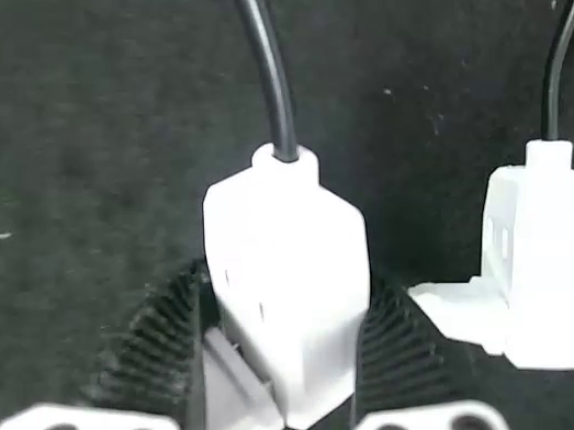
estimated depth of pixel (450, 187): 0.142 m.
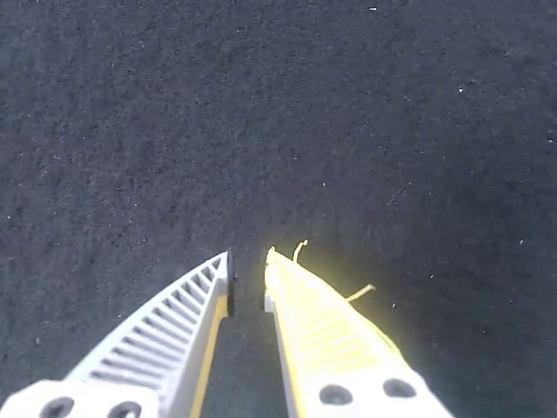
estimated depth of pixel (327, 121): 0.188 m.
